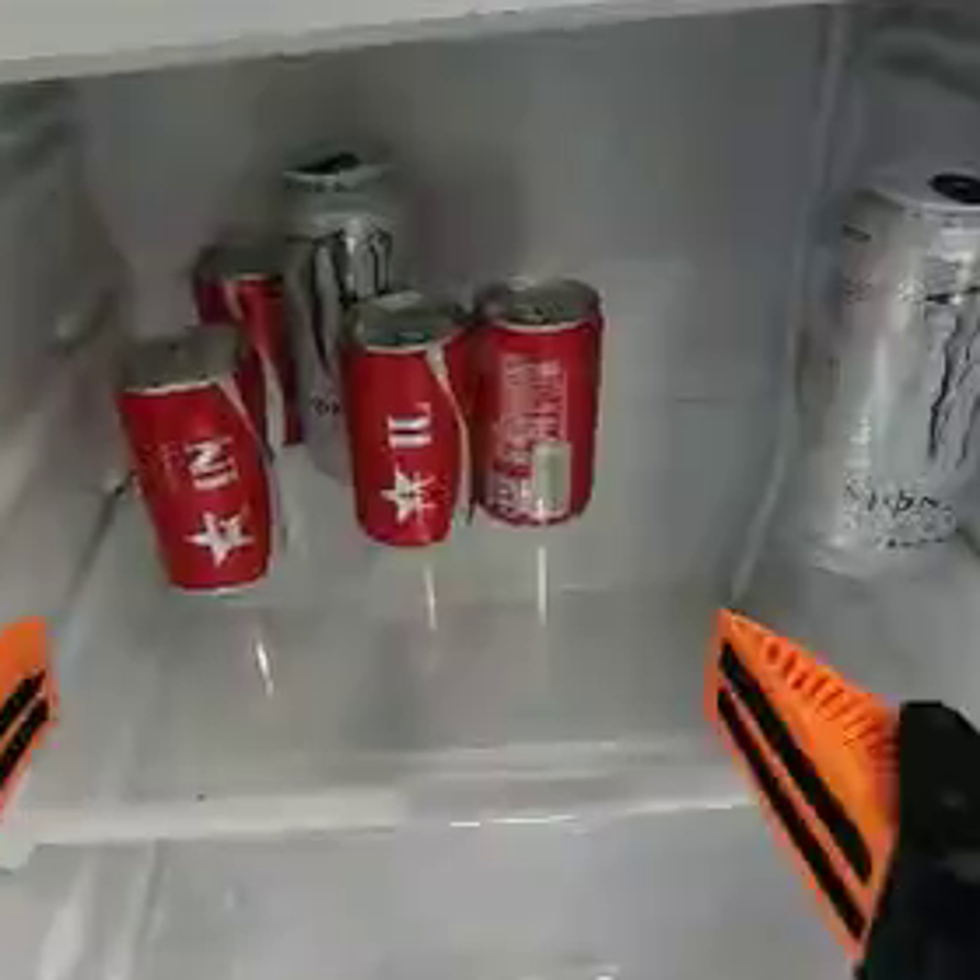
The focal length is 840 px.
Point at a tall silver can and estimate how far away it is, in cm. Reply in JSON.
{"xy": [918, 323], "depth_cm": 28.4}
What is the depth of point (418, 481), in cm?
35.3
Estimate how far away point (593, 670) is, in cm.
51.2
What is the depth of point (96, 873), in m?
0.37
